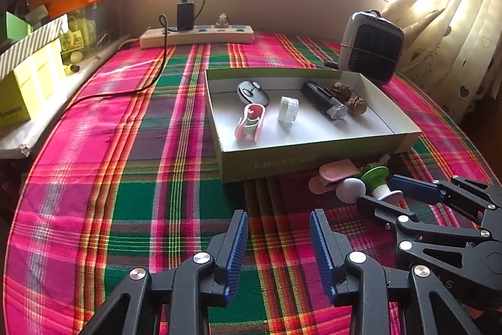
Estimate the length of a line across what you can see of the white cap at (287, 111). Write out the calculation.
Physical size ~ 2.7 cm
Endpoints: (286, 122), (290, 98)
Size in pixels = sqrt((290 - 286)**2 + (122 - 98)**2) = 24 px
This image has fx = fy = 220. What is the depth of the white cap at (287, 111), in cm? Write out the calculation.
Depth = focal length * physical size / size in pixels = 220 * 2.7 / 24 = 24.8 cm
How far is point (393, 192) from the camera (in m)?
0.163
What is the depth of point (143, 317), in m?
0.046
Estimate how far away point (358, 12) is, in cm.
30.8
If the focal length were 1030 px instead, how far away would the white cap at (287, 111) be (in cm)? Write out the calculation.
Depth = focal length * physical size / size in pixels = 1030 * 2.7 / 24 = 115.9 cm
